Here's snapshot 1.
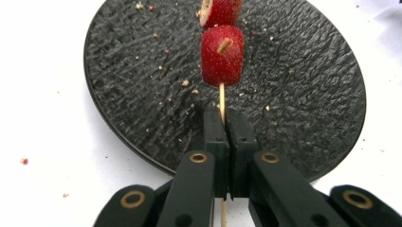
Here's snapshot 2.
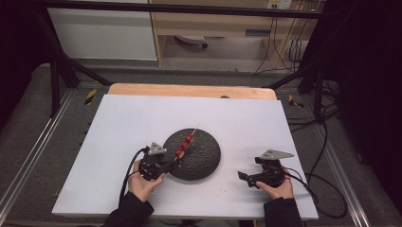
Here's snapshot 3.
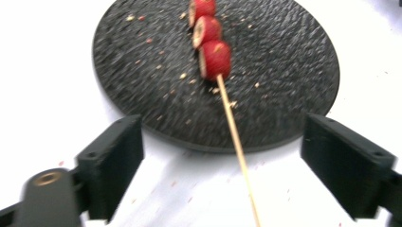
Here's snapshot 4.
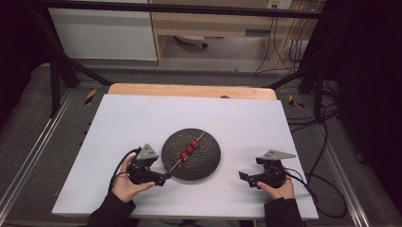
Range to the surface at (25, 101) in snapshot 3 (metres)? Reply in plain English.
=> Approximately 0.158m.
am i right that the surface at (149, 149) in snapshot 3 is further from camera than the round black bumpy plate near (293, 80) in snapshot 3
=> No
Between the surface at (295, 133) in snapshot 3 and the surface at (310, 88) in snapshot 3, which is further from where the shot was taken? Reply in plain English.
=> the surface at (310, 88) in snapshot 3
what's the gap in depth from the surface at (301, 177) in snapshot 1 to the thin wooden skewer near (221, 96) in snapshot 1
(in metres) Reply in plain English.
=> Approximately 0.043m.
